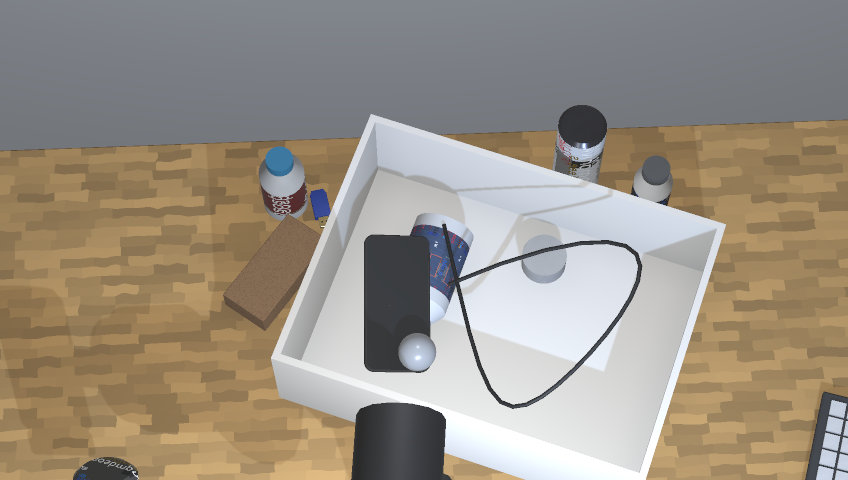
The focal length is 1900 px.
I want to know how far the point at 600,390 is from the camera. (in meters) Estimated at 2.06m.
How far does the plug @ 320,206 lie from the point of view of this shot, in meters? Close to 2.15m.
Depth reading at the cylinder @ 546,262, in meters? It's 2.10m away.
How far does the cylinder @ 546,262 sit from the bottle @ 283,184, in meters? That's roughly 0.30m.
Need depth of the point at 598,287 from the camera. (in meters) The depth is 2.11m.
Camera distance of the bottle @ 283,184, in meters? Maybe 2.08m.
The point at 742,312 — depth, in meters? About 2.10m from the camera.
